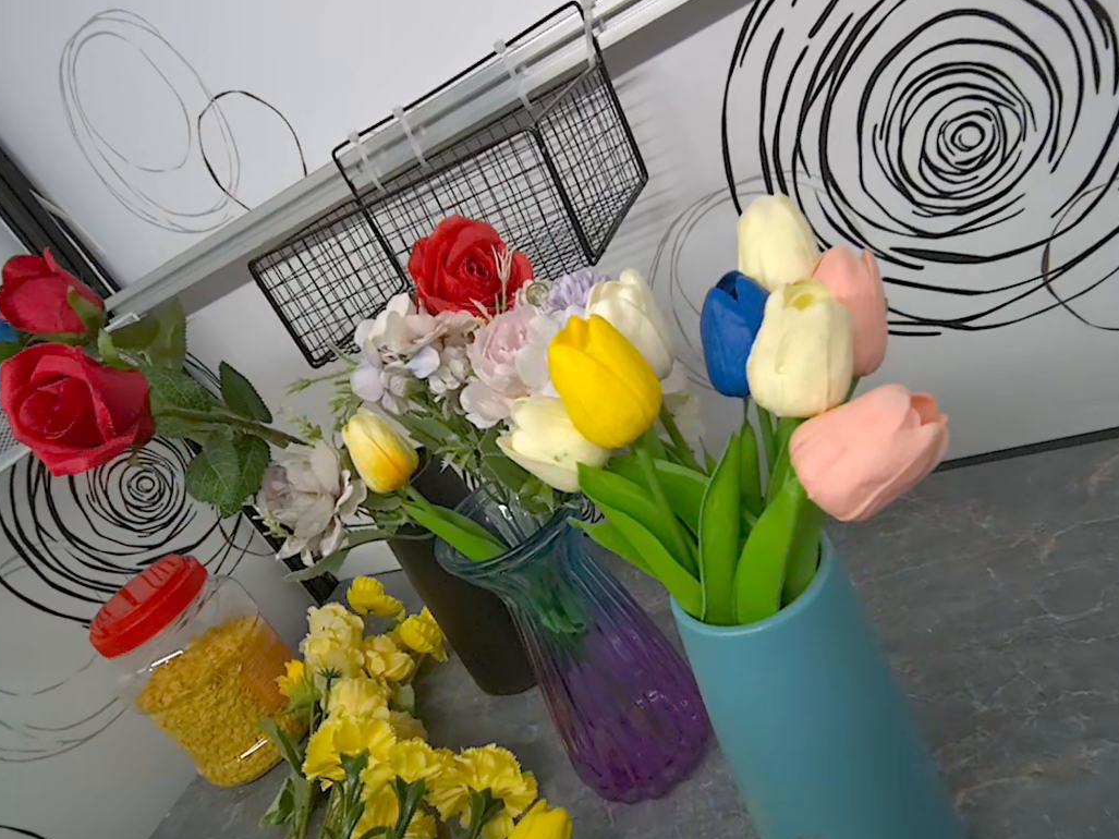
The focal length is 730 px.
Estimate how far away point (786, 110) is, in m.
0.56
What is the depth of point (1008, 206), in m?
0.55
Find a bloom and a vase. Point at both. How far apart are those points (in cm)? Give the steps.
Bloom: pixel (800, 365), depth ≈ 23.5 cm
Vase: pixel (822, 746), depth ≈ 30.3 cm
Offset across the image ≈ 14.1 cm
Depth offset = 30.3 - 23.5 = 6.8 cm
Straight-line distance = sqrt(offset across the image^2 + depth offset^2) = sqrt(14.1^2 + 6.8^2) = 15.7 cm
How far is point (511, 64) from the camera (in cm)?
55.3
